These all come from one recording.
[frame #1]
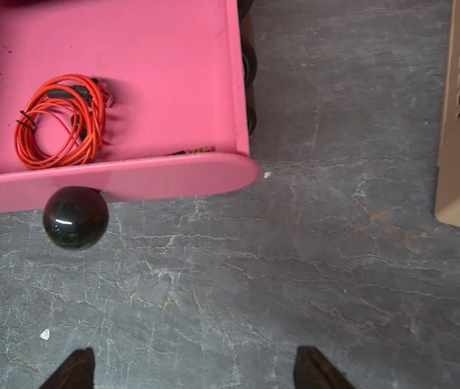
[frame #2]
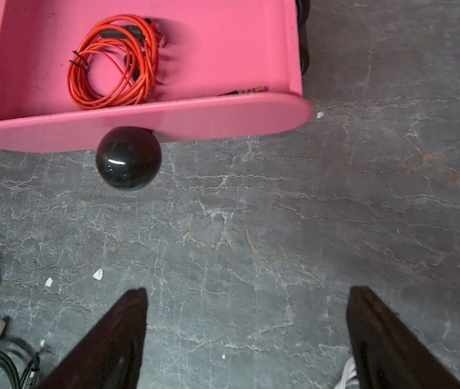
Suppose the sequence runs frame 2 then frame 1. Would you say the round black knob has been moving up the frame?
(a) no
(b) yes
(a) no
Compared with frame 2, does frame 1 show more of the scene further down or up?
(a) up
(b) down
(a) up
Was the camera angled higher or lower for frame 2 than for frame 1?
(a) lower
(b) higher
(a) lower
